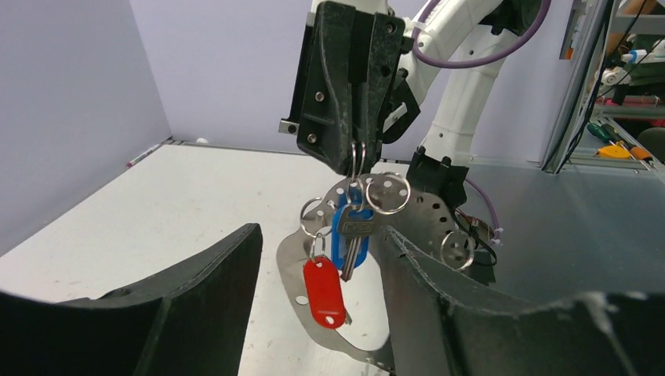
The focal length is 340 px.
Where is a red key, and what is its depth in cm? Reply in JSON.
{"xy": [321, 277], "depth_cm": 20.3}
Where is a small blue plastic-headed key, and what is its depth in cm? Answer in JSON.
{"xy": [338, 250], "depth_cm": 19.0}
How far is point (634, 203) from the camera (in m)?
0.653
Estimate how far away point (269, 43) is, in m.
0.812
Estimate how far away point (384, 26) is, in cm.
22.2
